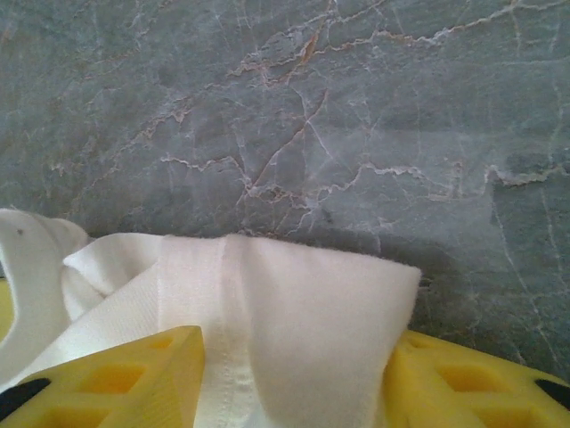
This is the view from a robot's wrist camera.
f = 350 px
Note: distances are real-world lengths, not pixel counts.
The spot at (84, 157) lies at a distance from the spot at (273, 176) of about 5.7 inches.
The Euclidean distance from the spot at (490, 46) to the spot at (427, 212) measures 1.8 inches.
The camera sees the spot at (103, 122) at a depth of 7.7 inches.
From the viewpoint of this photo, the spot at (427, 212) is 3.8 inches away.
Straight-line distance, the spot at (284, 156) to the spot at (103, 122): 5.1 inches.
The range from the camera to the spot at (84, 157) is 8.2 inches.
